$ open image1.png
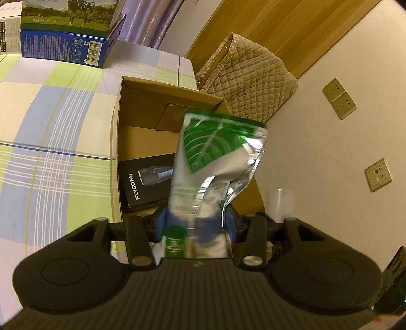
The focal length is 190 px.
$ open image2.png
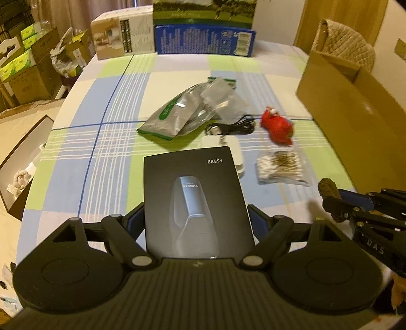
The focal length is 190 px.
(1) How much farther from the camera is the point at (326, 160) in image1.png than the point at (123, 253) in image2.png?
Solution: 0.545 m
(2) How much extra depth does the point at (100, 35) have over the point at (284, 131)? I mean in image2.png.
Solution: 0.114 m
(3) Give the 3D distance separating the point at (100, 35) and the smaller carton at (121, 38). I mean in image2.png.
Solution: 0.066 m
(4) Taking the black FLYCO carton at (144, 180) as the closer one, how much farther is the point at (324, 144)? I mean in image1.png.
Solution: 0.320 m
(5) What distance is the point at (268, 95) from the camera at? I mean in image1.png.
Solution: 0.764 m
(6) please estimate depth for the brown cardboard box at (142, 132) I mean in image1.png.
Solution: 0.398 m
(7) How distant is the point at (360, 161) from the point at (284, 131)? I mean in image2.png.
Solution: 0.155 m
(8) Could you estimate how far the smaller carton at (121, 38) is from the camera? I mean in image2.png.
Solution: 0.419 m
